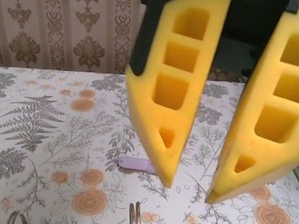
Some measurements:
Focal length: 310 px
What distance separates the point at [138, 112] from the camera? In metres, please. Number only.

0.101

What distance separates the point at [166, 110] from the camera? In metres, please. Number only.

0.100

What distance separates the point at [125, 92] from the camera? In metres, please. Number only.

0.571

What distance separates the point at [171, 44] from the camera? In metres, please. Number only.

0.104

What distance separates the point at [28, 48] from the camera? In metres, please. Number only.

0.671

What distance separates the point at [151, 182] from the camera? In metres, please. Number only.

0.375

